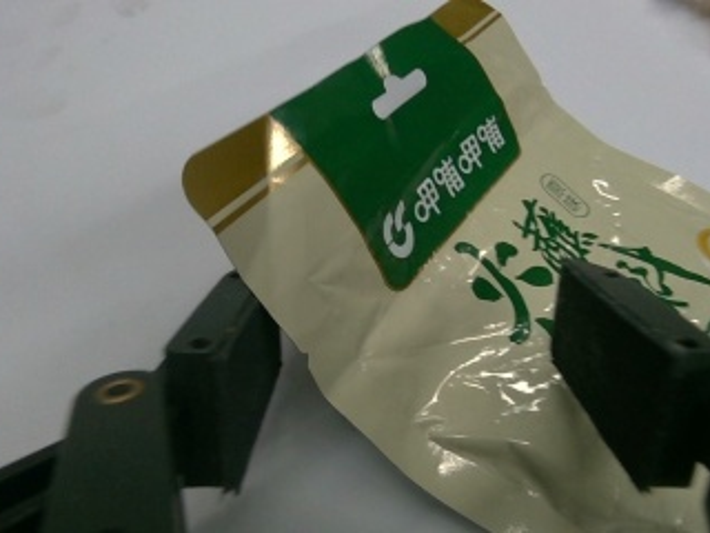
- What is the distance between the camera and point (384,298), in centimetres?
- Approximately 11.6 centimetres.
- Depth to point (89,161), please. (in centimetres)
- Approximately 14.3 centimetres.
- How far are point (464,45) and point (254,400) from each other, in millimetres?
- Approximately 109 millimetres.
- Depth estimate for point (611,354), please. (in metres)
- Approximately 0.077 metres.
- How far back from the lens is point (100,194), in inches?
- Approximately 5.4 inches.
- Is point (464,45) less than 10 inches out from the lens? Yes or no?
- Yes.
